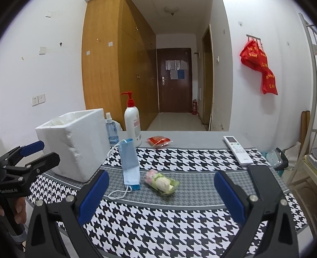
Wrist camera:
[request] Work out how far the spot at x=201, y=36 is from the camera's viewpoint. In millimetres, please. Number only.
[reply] 2313
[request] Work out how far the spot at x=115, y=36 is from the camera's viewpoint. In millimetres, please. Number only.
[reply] 1176
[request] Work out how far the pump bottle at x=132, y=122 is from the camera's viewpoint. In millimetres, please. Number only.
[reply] 418
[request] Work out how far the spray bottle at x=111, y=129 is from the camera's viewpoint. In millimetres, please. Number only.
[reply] 477
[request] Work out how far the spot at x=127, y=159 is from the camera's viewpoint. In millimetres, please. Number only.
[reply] 314
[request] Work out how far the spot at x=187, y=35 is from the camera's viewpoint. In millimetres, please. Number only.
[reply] 3025
